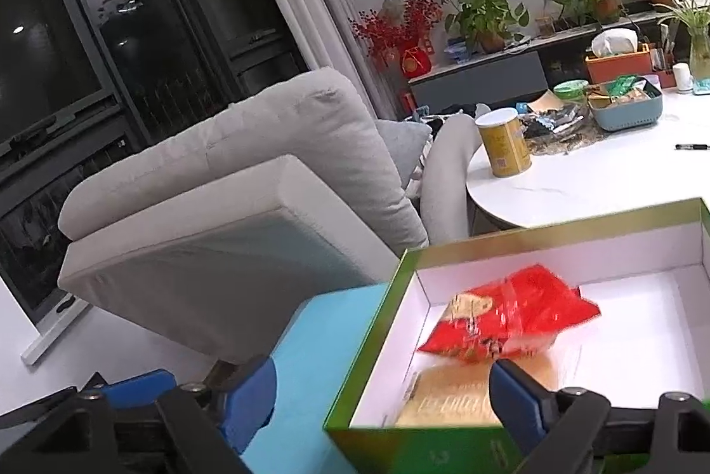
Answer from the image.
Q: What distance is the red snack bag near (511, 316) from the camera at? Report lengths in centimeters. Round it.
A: Approximately 32 centimeters.
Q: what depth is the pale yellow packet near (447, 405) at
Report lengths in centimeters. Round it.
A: Depth: 32 centimeters.
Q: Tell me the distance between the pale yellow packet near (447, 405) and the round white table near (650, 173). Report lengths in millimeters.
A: Around 605 millimeters.
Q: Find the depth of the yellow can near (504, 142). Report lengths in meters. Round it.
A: The yellow can near (504, 142) sits about 0.87 meters away.
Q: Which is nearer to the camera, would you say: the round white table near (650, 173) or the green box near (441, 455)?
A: The closer one is the green box.
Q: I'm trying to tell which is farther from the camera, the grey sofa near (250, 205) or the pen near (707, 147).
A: The pen is farther.
